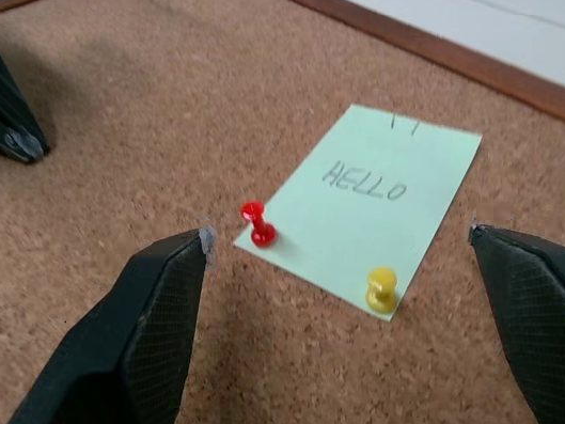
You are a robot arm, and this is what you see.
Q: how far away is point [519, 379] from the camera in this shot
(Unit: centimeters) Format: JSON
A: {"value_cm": 8.4}
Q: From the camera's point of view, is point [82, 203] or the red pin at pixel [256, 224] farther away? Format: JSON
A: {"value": "point [82, 203]"}
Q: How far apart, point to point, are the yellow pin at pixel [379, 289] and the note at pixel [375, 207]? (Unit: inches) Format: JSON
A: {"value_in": 1.4}
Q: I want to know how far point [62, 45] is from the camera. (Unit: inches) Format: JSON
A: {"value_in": 8.9}
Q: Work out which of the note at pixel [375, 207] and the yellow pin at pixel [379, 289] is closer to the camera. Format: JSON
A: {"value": "yellow pin"}
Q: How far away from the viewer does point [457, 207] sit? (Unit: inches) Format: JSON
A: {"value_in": 5.0}
